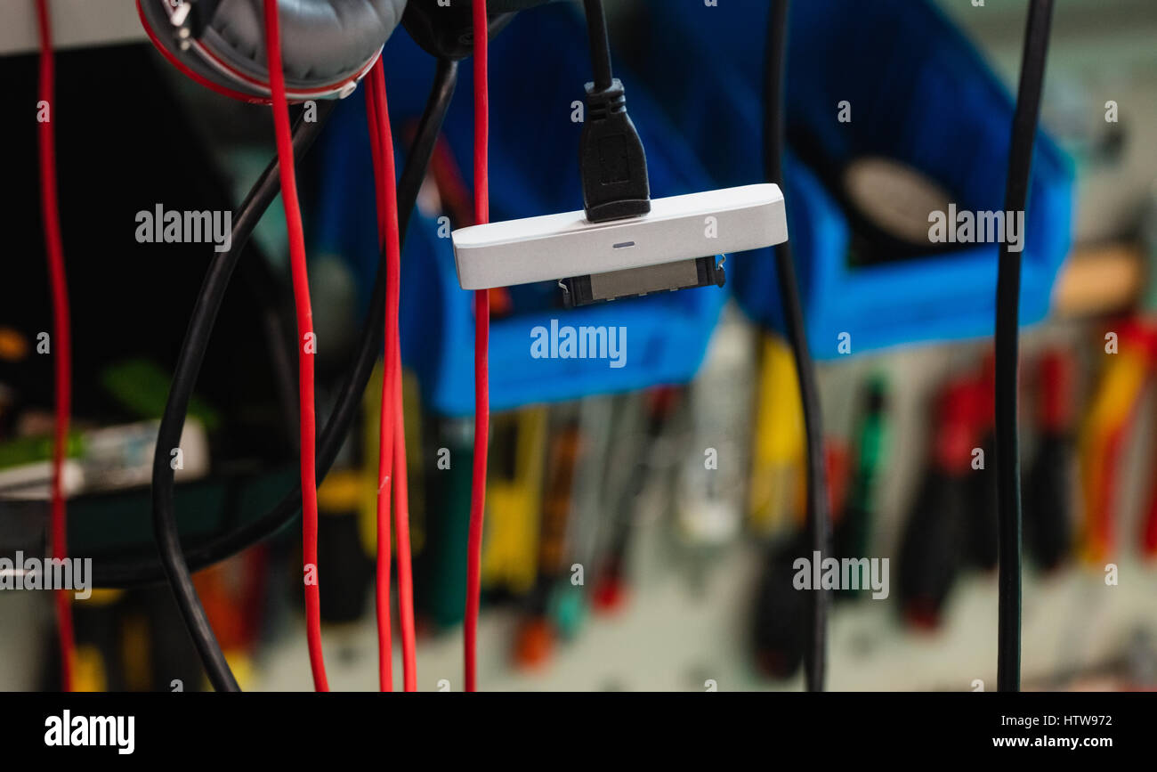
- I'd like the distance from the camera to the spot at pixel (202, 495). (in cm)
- Estimated at 34.5 cm.
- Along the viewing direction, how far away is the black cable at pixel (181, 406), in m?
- That's 0.231 m.
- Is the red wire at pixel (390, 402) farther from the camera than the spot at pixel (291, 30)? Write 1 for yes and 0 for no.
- 1
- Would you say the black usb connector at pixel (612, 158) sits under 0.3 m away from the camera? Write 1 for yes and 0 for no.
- 1
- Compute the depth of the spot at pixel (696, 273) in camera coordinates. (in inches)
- It's about 8.5 in away.
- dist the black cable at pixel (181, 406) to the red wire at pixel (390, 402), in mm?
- About 41 mm.
